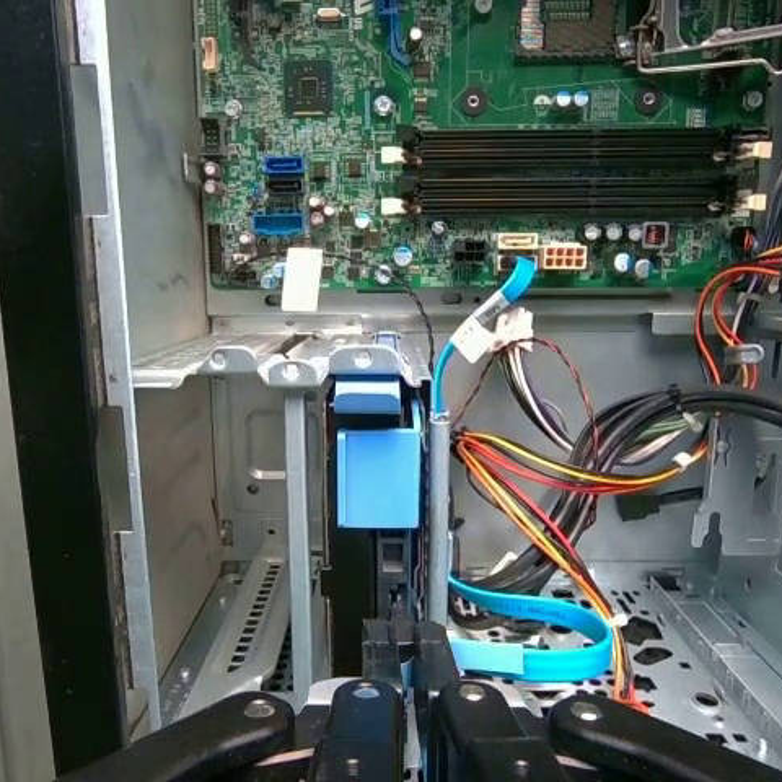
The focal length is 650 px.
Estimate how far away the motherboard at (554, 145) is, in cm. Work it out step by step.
Physical size ≈ 23.3 cm
Opposite edges: (204, 145), (769, 145)
Size in the image = 769 - 204 = 565 px
Depth = focal length × physical size / size in the image = 650 × 23.3 / 565 = 26.8 cm
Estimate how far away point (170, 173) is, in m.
0.252
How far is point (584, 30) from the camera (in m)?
0.267
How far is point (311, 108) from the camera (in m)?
0.278
